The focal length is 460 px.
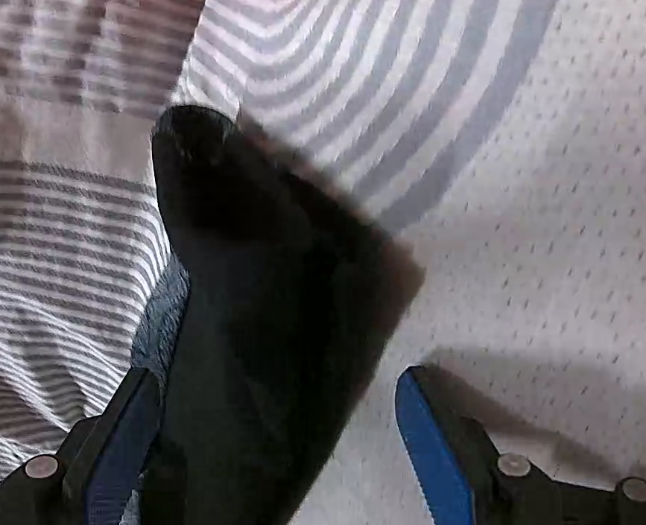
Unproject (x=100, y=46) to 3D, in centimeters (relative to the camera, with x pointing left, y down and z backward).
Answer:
(15.9, -16.0, -28.1)

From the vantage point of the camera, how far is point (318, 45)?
167 mm

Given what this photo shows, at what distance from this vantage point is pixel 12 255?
0.33 m

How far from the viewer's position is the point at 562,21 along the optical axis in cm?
8.4

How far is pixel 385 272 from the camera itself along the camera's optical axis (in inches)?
5.46

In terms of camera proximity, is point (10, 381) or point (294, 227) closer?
point (294, 227)

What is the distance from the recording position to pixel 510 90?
10.0cm

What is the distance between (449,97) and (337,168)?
0.173 ft

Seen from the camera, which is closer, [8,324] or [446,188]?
[446,188]

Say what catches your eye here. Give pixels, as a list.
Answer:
- pants (265, 348)

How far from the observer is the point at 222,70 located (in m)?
0.25

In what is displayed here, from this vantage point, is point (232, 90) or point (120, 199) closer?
point (232, 90)

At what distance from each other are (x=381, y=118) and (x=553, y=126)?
61mm

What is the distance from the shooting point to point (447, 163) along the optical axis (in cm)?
11.9

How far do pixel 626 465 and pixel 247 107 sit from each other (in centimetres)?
21.2

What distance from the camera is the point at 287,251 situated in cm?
14.1

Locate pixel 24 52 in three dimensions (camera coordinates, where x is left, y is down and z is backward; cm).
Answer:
(21.5, -15.5, -25.8)

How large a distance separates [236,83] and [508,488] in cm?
22.5
